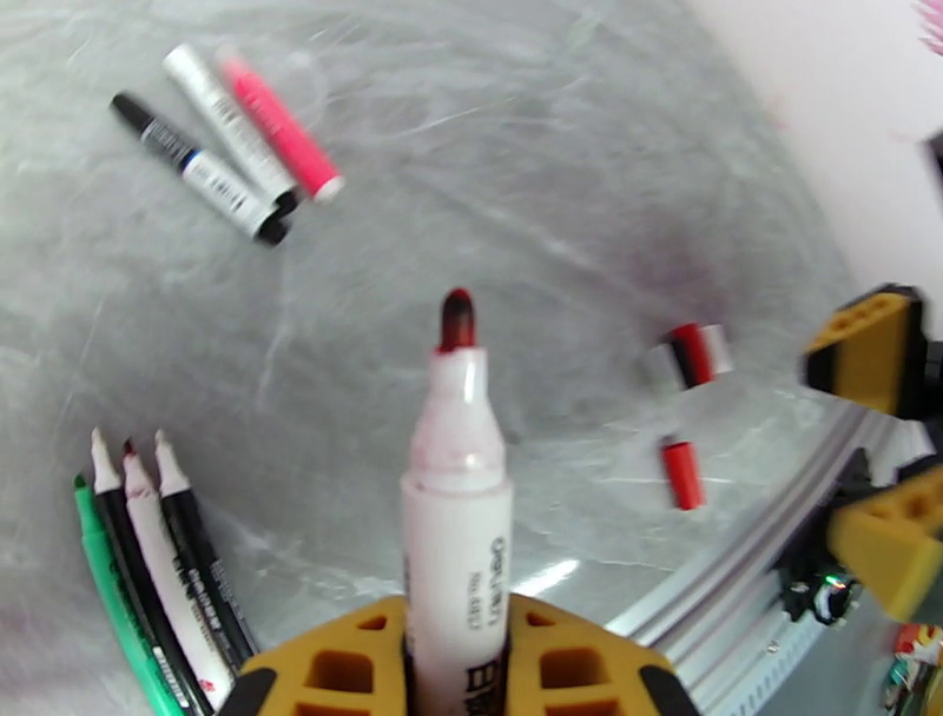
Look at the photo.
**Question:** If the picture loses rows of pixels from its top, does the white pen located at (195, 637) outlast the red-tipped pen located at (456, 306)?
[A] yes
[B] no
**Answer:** [A] yes

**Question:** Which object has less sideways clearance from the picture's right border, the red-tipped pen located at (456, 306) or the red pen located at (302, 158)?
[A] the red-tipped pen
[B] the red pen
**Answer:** [A] the red-tipped pen

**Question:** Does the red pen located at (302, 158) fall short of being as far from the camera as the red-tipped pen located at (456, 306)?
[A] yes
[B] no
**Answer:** [B] no

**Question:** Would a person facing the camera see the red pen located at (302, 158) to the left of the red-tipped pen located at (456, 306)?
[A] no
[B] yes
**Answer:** [A] no

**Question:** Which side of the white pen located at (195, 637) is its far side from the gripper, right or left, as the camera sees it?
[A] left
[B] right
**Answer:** [A] left

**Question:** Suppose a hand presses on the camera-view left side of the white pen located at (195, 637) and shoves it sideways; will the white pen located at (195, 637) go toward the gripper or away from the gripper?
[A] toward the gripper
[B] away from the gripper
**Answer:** [A] toward the gripper

